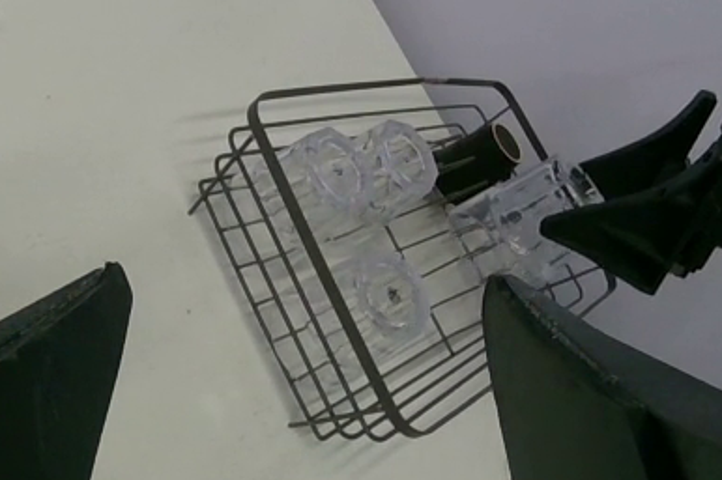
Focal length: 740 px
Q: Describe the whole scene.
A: A dark wire basket sits tilted in view on a pale surface, holding clear, glass-like containers and a dark cylindrical object. Black gripper fingers reach in from the right and appear to be at one of the clear containers, while two more dark jaws frame the lower part of the view. A plain greyish area fills the upper right.
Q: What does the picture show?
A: A dark wire basket holds several clear containers and a dark cylinder, with black gripper fingers around it.
Q: What's the distance from the claw tips to the racked tumblers at 382,292? Write numbers in words.
A: thirty-six centimetres
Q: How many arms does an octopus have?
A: Eight arms
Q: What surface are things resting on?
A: They are resting on a plain, off-white surface.
